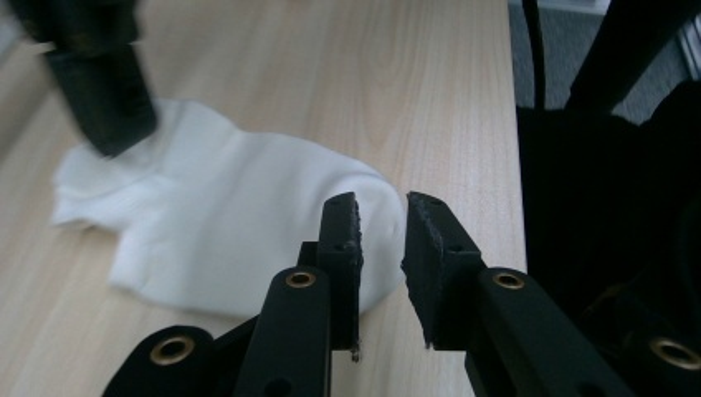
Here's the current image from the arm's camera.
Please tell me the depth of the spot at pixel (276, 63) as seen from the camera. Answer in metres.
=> 0.196 m.
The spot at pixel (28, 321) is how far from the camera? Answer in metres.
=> 0.140 m.
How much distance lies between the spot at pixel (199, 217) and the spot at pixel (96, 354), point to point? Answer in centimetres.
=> 6.3 cm.
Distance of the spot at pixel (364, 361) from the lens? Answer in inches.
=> 5.3 in.
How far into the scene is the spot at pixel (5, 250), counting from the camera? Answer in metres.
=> 0.151 m.
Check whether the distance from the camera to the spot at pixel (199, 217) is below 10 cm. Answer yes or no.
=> No.
